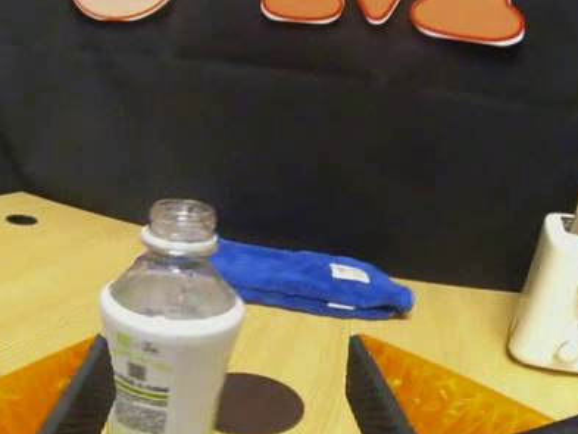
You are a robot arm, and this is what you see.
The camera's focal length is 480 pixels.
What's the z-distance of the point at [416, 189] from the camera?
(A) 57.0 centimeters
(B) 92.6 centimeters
(A)
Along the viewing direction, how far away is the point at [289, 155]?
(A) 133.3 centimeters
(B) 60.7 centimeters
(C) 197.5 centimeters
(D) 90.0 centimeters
(B)
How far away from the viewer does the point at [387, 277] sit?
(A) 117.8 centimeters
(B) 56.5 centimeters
(B)
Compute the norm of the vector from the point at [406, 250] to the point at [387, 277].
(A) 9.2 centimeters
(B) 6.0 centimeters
(B)
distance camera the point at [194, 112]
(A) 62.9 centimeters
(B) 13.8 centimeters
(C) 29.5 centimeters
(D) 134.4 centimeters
(A)
